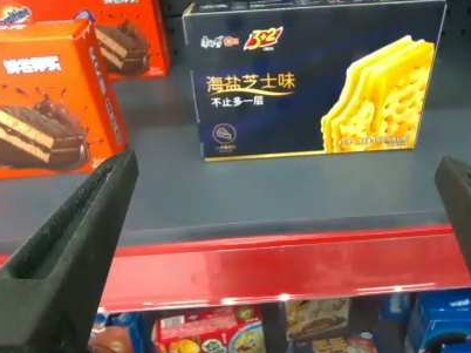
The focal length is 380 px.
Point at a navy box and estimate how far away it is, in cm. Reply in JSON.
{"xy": [312, 66], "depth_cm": 24.6}
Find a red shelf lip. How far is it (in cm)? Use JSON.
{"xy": [268, 267], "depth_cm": 23.5}
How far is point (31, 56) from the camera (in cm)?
23.0
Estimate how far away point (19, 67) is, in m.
0.23
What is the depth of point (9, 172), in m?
0.29
